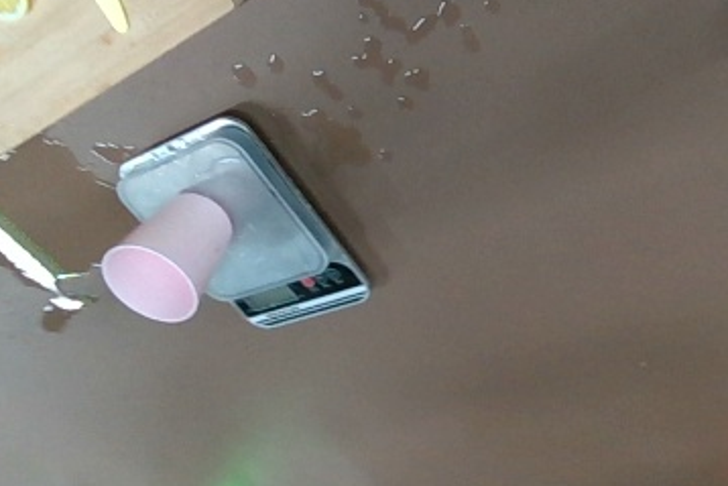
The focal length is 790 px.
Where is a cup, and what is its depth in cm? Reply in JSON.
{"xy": [159, 269], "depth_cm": 57.0}
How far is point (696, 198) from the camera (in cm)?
58.3
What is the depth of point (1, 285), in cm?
85.0
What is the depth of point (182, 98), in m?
0.63
